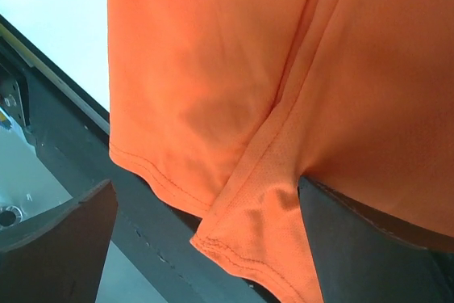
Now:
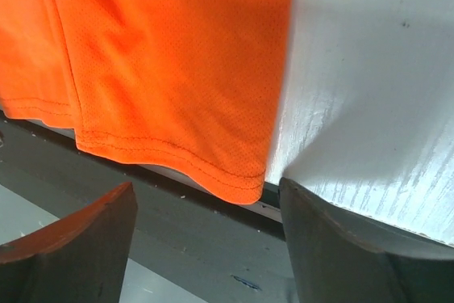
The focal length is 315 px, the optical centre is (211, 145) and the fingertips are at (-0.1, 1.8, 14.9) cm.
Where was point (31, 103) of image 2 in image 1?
[145, 164]
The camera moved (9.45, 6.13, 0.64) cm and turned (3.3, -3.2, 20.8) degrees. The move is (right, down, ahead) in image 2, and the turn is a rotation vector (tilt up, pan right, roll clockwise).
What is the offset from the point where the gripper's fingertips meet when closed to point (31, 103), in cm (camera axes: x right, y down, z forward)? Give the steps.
Same point in image 1: (145, 164)
Lens distortion: small
With the camera's turn undone = (145, 164) rotated by (-3.3, 3.2, -20.8) degrees = (177, 201)
Disparity in x = 177 - 31 = 146 px
Pixels from centre = 177 - 211 = -34 px
Depth = (focal length * move right - pixels from centre * move ahead) / disparity = (315 * 9.45 - (-34) * 0.64) / 146 = (2976.75 - (-21.76)) / 146 = 2998.51 / 146 = 20.5 cm
Right of the camera ≈ -11.9 cm
Down from the camera ≈ -2.8 cm
From the fingertips = (right, down, depth) - fingertips = (-11.9, -2.8, 20.5) - (-0.1, 1.8, 14.9) = (-11.8, -4.6, 5.6) cm
Between the fingers? no
